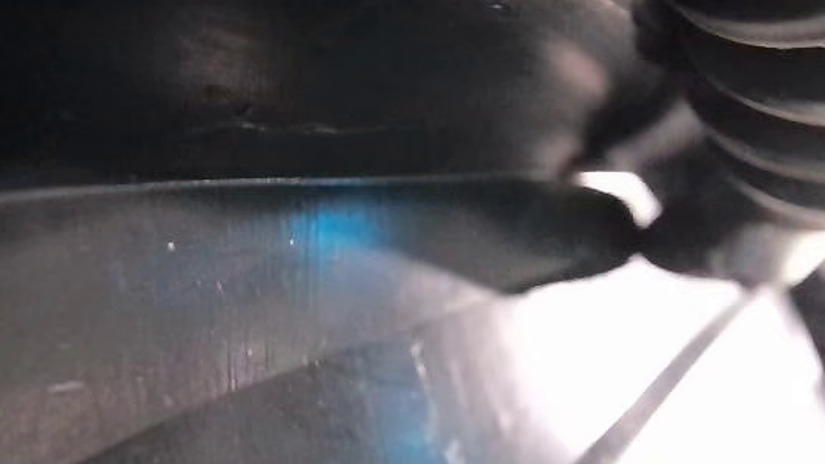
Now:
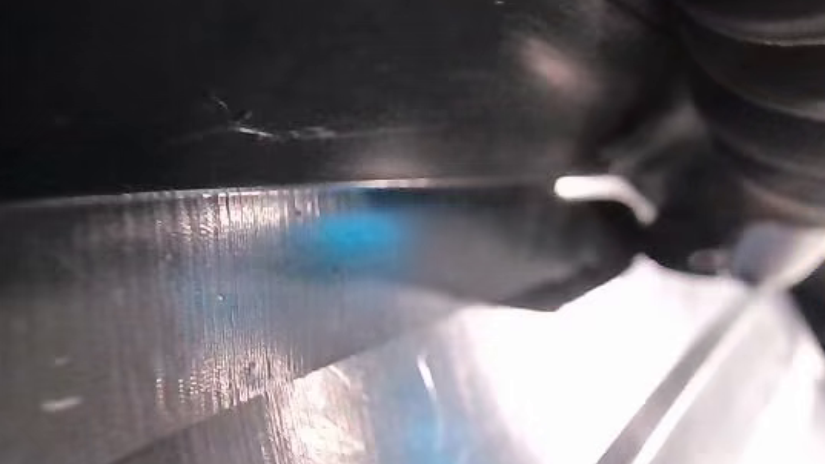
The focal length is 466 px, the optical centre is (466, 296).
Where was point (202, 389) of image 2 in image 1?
moved
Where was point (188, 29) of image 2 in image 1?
on the gripper
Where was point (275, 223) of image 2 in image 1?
moved
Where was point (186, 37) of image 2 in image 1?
on the gripper
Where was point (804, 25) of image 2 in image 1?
on the gripper
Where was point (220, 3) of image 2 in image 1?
on the gripper
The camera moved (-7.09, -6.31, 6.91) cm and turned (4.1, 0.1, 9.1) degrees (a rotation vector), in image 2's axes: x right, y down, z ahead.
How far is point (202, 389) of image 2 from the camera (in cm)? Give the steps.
Match in image 1: it moved, so can't triangulate
Depth by eye ~ 6.4 cm
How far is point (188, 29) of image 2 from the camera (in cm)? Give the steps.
Match in image 1: it moves with the camera, so can't triangulate
Depth by eye ~ 6.1 cm
